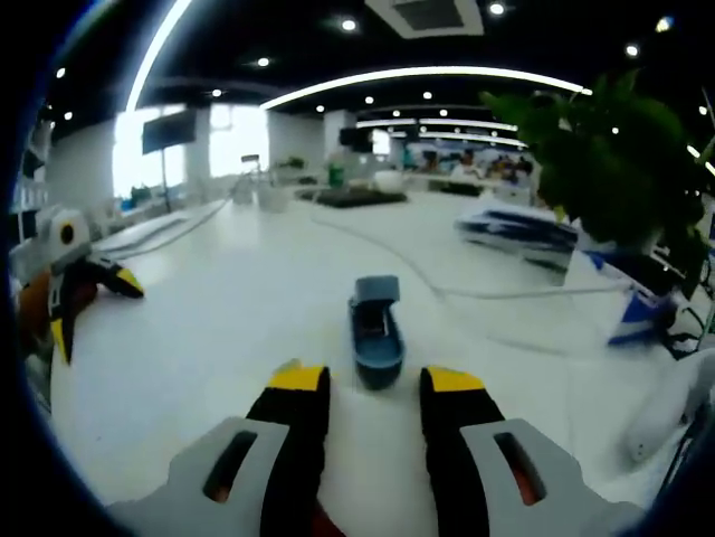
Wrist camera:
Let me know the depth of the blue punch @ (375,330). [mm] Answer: 130 mm, roughly.
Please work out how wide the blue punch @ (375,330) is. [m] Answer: About 0.025 m across.
